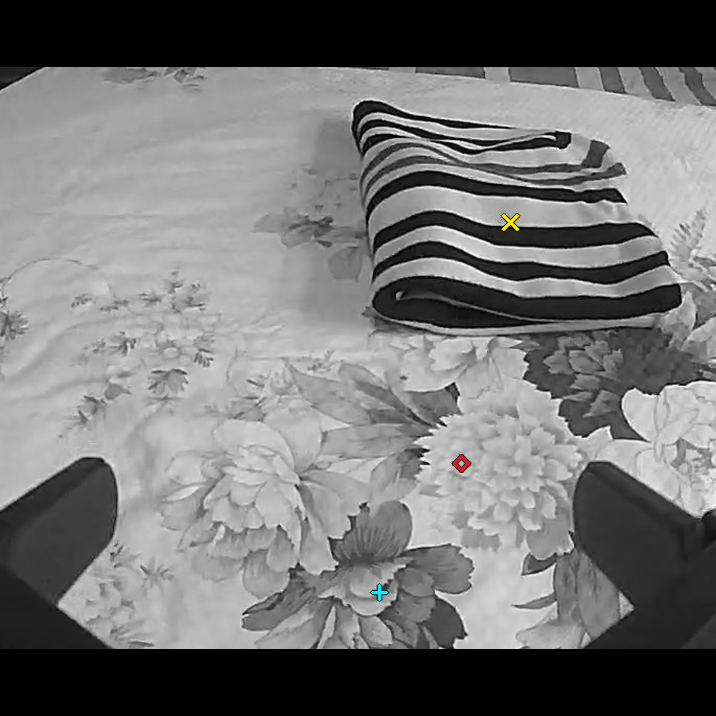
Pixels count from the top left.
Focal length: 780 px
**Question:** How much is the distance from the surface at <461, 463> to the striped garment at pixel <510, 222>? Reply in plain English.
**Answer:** It comes to 143 mm.

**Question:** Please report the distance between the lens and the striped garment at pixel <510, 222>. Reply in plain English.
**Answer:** Roughly 384 mm.

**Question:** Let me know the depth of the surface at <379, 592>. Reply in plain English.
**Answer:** 253 mm.

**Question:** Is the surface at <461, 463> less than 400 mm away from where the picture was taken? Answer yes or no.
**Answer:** yes

